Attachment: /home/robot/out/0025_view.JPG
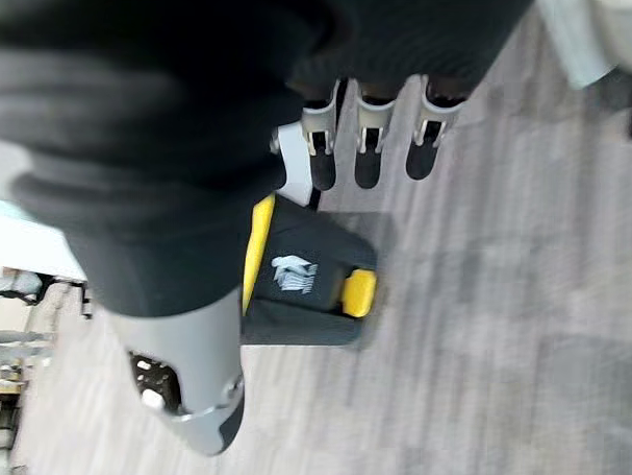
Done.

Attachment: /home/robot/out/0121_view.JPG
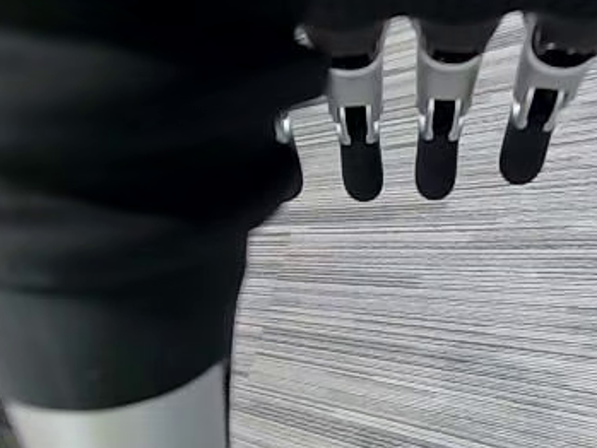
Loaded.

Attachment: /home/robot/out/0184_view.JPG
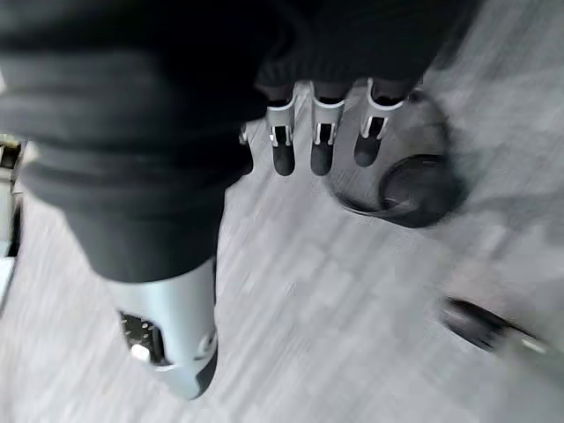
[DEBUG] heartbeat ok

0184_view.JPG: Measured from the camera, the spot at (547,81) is 52.3 centimetres away.
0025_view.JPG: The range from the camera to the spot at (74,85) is 4.5 centimetres.
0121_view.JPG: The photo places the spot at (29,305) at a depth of 6.3 centimetres.
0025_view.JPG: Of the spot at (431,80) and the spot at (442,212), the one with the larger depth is the spot at (442,212).
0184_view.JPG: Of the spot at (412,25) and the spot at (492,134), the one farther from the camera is the spot at (492,134).
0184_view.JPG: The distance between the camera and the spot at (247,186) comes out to 101.2 centimetres.
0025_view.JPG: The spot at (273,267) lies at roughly 67.0 centimetres from the camera.
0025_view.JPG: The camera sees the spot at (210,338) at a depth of 7.6 centimetres.
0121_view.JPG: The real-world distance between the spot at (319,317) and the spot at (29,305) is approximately 84.2 centimetres.
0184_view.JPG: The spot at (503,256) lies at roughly 53.2 centimetres from the camera.
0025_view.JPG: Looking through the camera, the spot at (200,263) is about 6.6 centimetres away.
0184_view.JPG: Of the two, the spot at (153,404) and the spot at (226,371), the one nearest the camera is the spot at (226,371).
